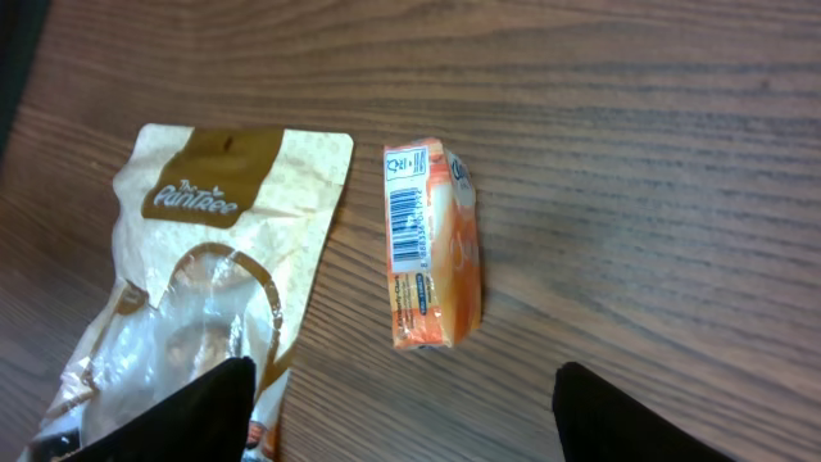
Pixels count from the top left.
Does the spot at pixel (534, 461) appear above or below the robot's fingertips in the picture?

below

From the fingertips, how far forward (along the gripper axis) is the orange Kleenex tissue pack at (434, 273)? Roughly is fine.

5 cm

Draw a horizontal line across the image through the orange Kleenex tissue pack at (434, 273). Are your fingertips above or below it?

below

